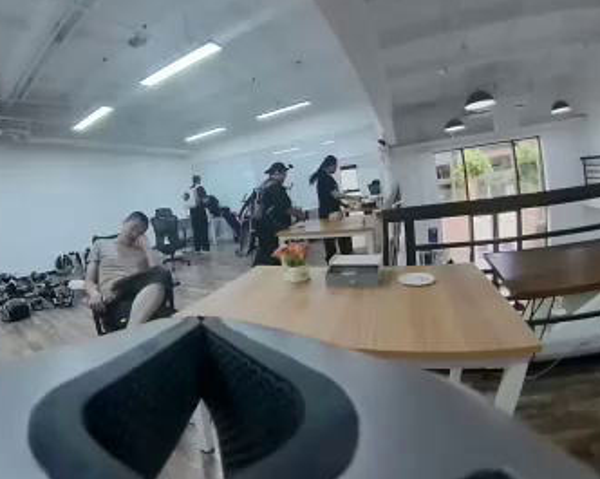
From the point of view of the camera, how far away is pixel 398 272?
1.446 m

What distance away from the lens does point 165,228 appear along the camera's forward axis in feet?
14.740

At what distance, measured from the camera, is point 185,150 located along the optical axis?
21.320 feet

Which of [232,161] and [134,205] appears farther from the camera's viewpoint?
[232,161]

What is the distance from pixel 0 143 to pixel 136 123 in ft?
10.981

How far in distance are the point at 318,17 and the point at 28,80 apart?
4689mm

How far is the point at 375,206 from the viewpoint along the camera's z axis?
4512 millimetres

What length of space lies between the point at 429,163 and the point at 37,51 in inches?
362.67

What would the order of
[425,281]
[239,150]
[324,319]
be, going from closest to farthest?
1. [324,319]
2. [425,281]
3. [239,150]

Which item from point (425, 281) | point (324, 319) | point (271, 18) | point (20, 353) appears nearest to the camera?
point (324, 319)

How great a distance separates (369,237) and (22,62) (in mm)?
4913

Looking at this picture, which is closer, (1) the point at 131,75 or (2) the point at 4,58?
(2) the point at 4,58

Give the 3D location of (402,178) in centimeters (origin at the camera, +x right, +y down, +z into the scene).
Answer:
(297.6, -166.3, 797.2)

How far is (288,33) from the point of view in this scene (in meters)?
3.737

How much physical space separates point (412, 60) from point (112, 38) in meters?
5.547

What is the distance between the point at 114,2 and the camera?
1.881 m

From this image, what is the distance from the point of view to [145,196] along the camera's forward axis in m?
5.930

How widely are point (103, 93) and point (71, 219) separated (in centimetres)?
278.5

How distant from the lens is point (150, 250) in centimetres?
197.4

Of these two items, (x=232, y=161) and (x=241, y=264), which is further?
(x=232, y=161)

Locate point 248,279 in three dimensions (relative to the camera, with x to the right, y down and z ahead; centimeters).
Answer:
(-27.5, 22.4, 151.0)

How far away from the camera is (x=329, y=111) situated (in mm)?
6222

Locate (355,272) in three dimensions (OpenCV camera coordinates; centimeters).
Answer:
(27.4, 16.2, 142.7)
